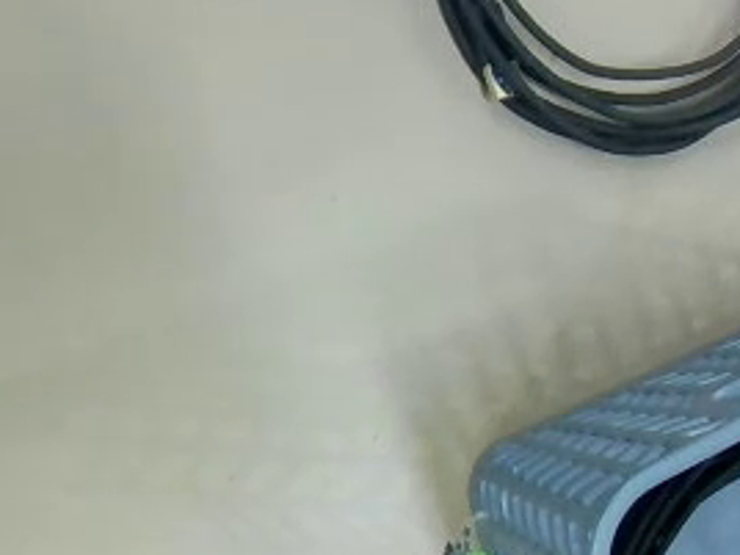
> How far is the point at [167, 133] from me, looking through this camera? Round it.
It's roughly 33 centimetres from the lens.
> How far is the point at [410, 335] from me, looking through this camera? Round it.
It's roughly 35 centimetres from the lens.
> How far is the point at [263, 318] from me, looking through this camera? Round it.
It's roughly 33 centimetres from the lens.
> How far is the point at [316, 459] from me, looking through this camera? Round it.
It's roughly 34 centimetres from the lens.
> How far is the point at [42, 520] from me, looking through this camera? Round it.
It's roughly 32 centimetres from the lens.
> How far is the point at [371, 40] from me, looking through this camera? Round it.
It's roughly 35 centimetres from the lens.
